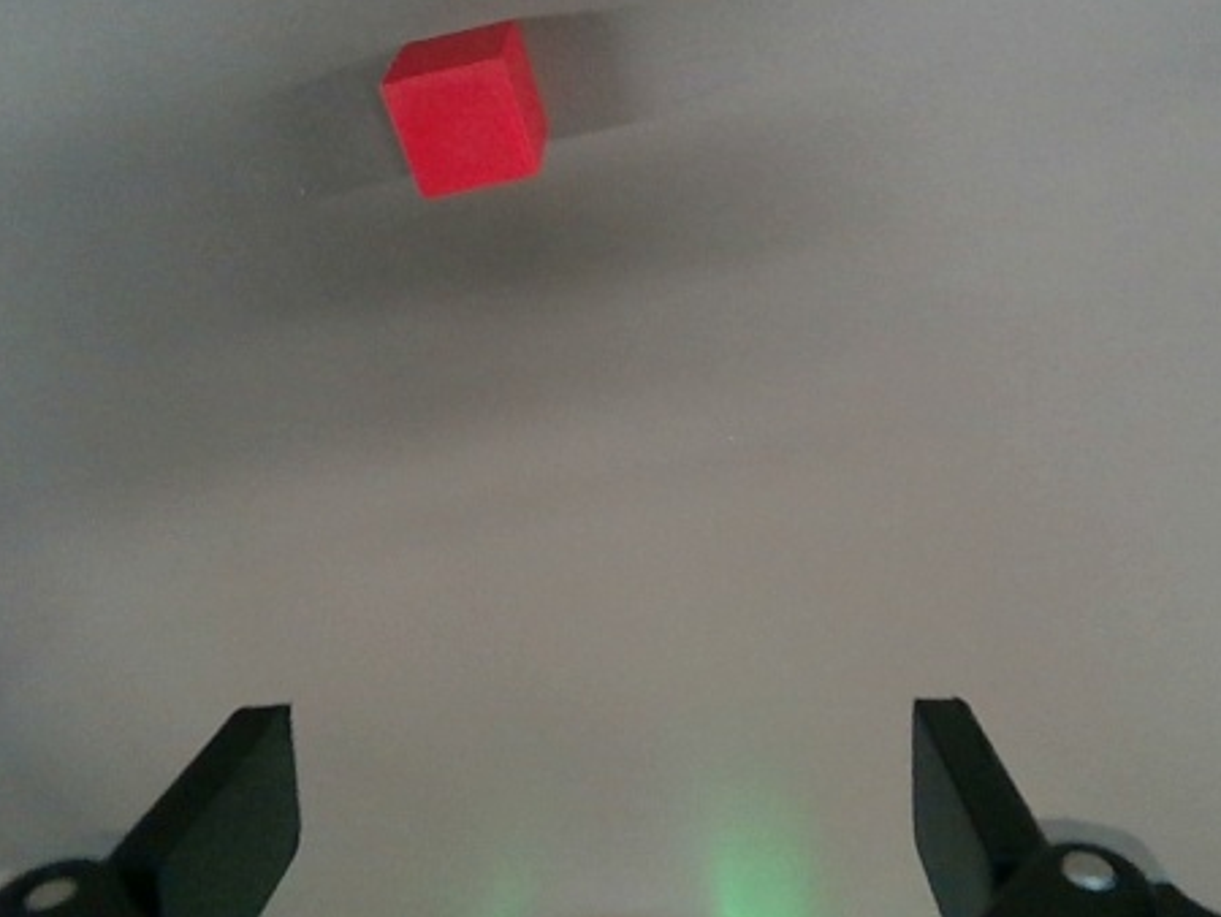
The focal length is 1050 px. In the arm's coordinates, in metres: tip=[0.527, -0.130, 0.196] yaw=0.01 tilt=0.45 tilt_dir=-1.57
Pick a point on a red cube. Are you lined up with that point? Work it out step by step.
Red cube: at (465, 107)
Going straight down, the gripper lands at: (633, 185)
Gap right in the image ≈ -0.044 m
Gap up in the image ≈ 0.039 m
Image right, in the arm's axes = (cos(yaw), sin(yaw)) = (cos(0.01), sin(0.01)) = (1.000, 0.010)
Image up, in the arm's axes = (-sin(yaw), cos(yaw)) = (-0.010, 1.000)
Move = gap right · image right + gap up · image up = -0.044 · (1.000, 0.010) + 0.039 · (-0.010, 1.000) = (-0.044, 0.039) m
Goal = tip + move = (0.527, -0.130) + (-0.044, 0.039) = (0.483, -0.091) m
Length of the move = √((-0.044)² + 0.039²) = 0.059 m
Lined up (within 0.02 m)? 0.059 ≥ 0.02, so no
